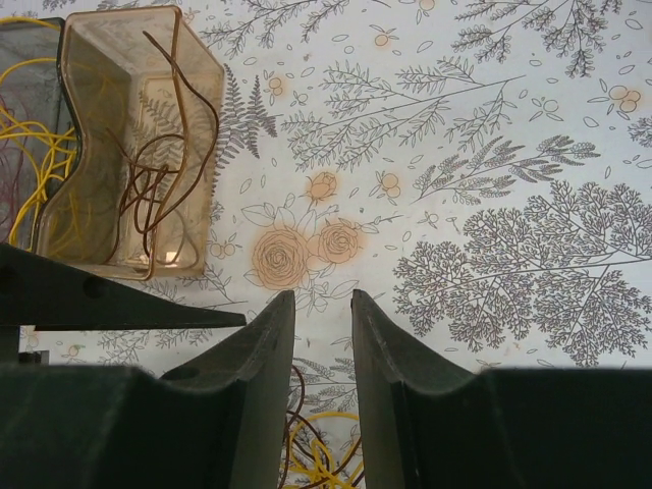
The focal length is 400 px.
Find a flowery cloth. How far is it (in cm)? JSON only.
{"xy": [442, 157], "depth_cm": 25.3}
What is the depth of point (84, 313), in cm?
13.2
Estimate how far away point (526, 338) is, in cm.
23.4
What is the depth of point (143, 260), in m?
0.295
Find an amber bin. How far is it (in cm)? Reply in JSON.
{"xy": [127, 218], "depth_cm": 29.8}
